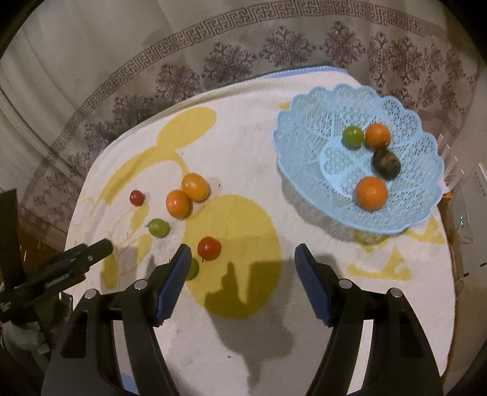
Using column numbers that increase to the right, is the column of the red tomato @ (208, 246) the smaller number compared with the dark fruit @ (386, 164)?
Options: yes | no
yes
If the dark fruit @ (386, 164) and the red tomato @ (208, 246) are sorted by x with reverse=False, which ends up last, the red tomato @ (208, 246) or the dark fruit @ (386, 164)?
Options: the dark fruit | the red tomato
the dark fruit
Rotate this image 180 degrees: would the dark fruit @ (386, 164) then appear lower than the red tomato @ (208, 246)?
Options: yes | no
yes
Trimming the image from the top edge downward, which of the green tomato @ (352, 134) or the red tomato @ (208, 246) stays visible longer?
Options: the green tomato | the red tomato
the red tomato
